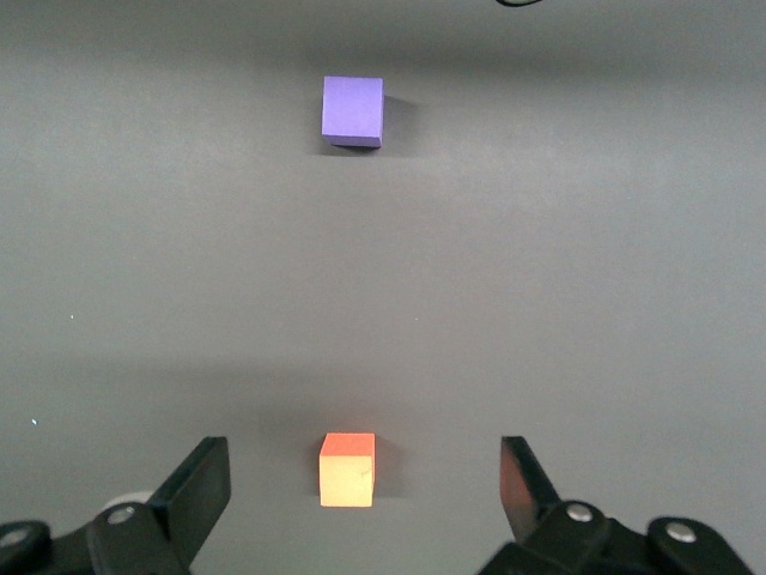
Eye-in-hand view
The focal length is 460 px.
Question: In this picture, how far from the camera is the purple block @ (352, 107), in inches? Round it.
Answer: 19 in

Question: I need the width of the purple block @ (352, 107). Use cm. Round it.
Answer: 6 cm

